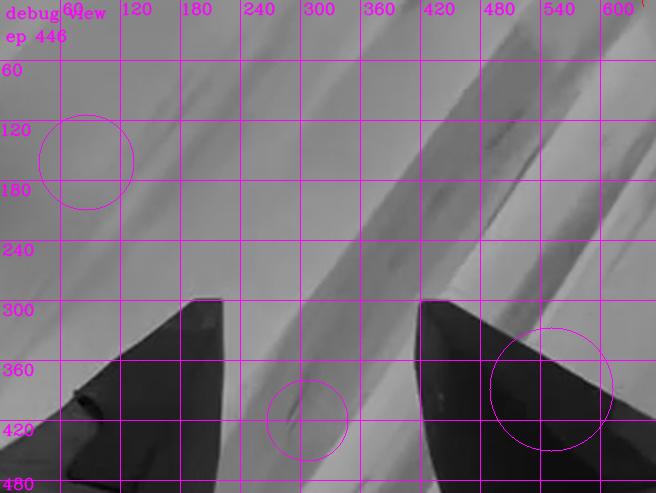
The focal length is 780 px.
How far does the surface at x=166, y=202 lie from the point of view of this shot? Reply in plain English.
10.4 inches from the camera.
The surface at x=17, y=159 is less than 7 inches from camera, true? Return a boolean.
false
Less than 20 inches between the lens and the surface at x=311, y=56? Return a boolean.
true
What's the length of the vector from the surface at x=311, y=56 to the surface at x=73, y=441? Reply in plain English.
Approximately 9.3 inches.
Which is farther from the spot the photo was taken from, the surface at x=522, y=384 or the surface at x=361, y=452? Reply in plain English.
The surface at x=361, y=452 is the farther one.
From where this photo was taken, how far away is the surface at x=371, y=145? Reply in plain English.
The surface at x=371, y=145 sits about 11.7 inches away.
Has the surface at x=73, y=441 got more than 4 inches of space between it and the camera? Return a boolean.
false
